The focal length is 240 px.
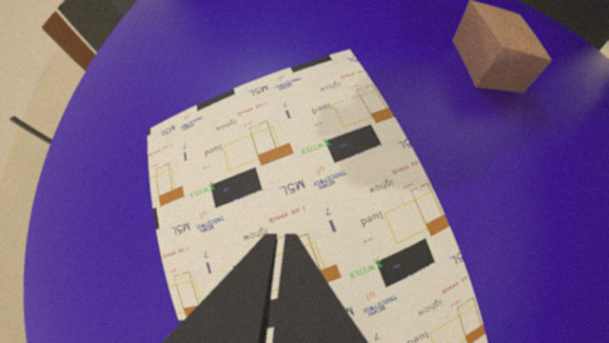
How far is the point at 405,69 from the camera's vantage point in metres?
0.194

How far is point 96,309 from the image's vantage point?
14.6cm

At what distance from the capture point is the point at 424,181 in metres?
0.160

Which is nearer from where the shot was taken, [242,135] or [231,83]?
[242,135]

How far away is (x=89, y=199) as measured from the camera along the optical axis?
18.5 cm

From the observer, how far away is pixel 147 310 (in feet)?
0.478

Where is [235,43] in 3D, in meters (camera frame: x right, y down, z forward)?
(-0.073, -0.136, 0.227)

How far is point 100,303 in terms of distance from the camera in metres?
0.148

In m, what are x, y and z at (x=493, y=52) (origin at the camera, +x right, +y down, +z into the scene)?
(0.158, -0.099, 0.143)

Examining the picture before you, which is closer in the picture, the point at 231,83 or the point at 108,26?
the point at 231,83

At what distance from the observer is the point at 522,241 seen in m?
0.133

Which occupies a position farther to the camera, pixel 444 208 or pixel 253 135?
pixel 253 135

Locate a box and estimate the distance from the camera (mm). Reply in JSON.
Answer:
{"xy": [499, 49], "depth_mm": 134}

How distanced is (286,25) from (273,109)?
0.113m

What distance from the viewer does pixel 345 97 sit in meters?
0.188

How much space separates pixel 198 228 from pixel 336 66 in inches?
6.93

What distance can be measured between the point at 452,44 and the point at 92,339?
1.598 feet

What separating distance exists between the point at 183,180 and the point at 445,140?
21.2 centimetres
